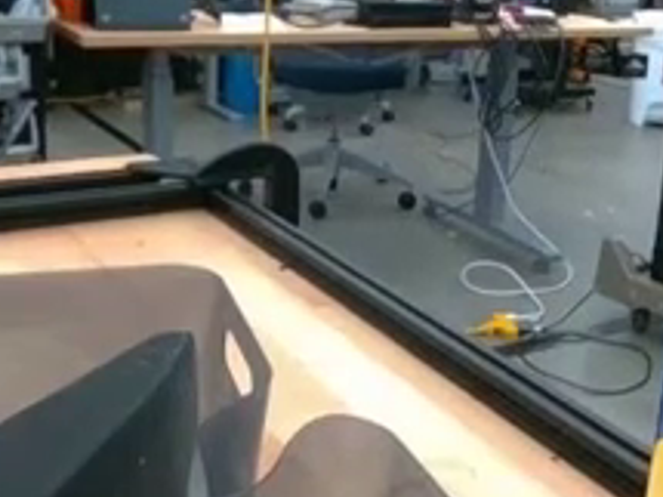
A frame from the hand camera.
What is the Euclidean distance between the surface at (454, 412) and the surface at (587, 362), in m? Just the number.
1.96
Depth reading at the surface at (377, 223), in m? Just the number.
3.24
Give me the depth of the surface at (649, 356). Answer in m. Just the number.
2.44
